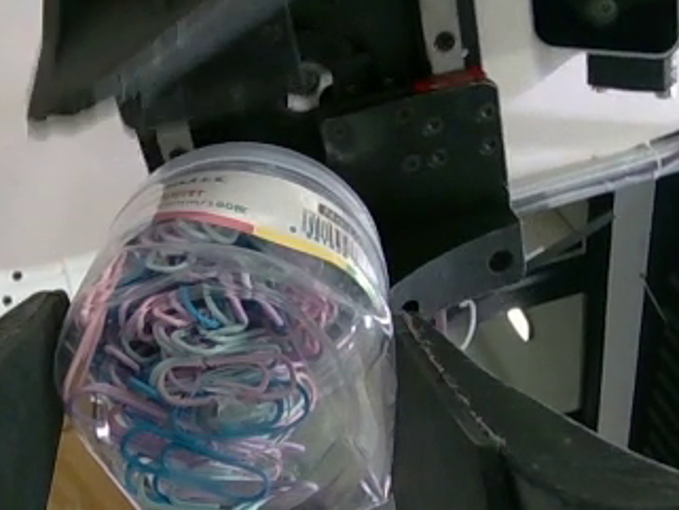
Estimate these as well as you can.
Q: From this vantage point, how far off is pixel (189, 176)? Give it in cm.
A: 14.7 cm
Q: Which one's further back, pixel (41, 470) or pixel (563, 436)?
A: pixel (41, 470)
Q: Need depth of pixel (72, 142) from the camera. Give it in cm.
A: 82.7 cm
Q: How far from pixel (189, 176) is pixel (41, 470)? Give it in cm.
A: 5.6 cm
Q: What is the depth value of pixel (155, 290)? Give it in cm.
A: 12.5 cm
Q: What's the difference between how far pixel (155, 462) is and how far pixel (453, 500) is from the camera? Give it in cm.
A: 3.4 cm
